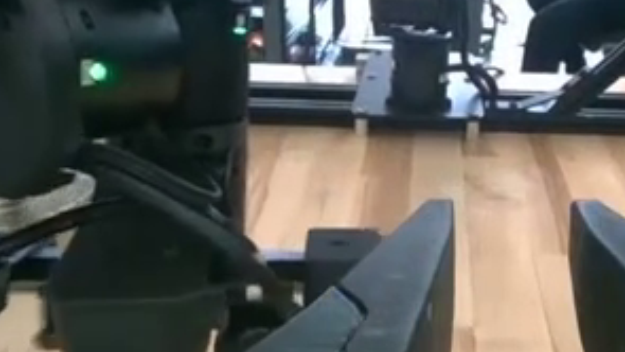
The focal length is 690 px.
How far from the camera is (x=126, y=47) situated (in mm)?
213

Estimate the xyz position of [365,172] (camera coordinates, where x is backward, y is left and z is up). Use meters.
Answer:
(-0.581, -0.046, 0.003)

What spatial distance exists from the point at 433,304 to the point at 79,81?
0.507 feet

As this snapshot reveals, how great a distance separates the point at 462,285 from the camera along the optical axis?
433 millimetres

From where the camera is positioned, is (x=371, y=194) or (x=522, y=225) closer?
(x=522, y=225)

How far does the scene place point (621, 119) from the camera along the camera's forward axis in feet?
2.037

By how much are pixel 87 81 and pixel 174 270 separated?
0.067 metres

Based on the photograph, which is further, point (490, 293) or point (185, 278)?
point (490, 293)

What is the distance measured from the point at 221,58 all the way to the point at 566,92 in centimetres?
48.0

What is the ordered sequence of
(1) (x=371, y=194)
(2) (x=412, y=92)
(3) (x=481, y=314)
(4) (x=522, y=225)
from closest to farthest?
(3) (x=481, y=314) → (4) (x=522, y=225) → (1) (x=371, y=194) → (2) (x=412, y=92)

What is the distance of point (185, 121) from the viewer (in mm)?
234

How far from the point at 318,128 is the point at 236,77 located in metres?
0.432

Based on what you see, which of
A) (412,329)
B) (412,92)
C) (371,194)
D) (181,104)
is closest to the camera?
(412,329)

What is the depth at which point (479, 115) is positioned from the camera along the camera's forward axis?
2.071 feet

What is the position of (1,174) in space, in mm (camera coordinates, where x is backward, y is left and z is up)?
(-205, 82, 1)

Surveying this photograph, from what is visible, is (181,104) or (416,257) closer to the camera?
(416,257)

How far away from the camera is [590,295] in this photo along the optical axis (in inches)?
3.54

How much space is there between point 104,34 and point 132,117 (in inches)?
1.04

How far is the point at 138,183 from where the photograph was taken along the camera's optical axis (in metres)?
0.217

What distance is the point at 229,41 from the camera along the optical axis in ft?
0.773

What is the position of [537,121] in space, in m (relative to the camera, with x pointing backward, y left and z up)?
(-0.635, -0.216, 0.051)

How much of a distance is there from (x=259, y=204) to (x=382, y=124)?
0.169 meters

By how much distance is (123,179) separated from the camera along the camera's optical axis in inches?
8.47
